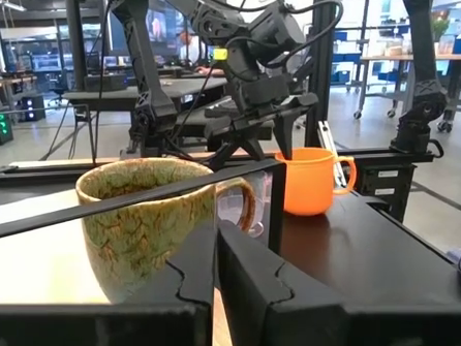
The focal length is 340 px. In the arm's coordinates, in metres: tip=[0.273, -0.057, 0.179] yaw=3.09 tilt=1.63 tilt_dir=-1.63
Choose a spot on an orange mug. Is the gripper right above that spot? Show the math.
Orange mug: at (309, 179)
Going straight down, the gripper lands: below the image
Gap right in the image ≈ 0.166 m
Gap up in the image ≈ 0.355 m
Image right, in the arm's axes = (cos(yaw), sin(yaw)) = (cos(3.09), sin(3.09)) = (-0.999, 0.052)
Image up, in the arm's axes = (-sin(yaw), cos(yaw)) = (-0.052, -0.999)
Move = gap right × image right + gap up × image up = 0.166 × (-0.999, 0.052) + 0.355 × (-0.052, -0.999) = (-0.184, -0.346) m
Goal = tip + move = (0.273, -0.057) + (-0.184, -0.346) = (0.089, -0.403) m
Distance to move = √((-0.184)² + (-0.346)²) = 0.392 m
Lined up (within 0.02 m)? 0.392 ≥ 0.02, so no
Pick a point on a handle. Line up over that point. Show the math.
Handle: at (247, 215)
Going straight down, the gripper lands: below the image
Gap right in the image ≈ 0.042 m
Gap up in the image ≈ 0.163 m
Image right, in the arm's axes = (cos(yaw), sin(yaw)) = (cos(3.09), sin(3.09)) = (-0.999, 0.052)
Image up, in the arm's axes = (-sin(yaw), cos(yaw)) = (-0.052, -0.999)
Move = gap right × image right + gap up × image up = 0.042 × (-0.999, 0.052) + 0.163 × (-0.052, -0.999) = (-0.050, -0.161) m
Goal = tip + move = (0.273, -0.057) + (-0.050, -0.161) = (0.223, -0.218) m
Distance to move = √((-0.050)² + (-0.161)²) = 0.169 m
Lined up to begin with (within 0.02 m)? 0.169 ≥ 0.02, so no
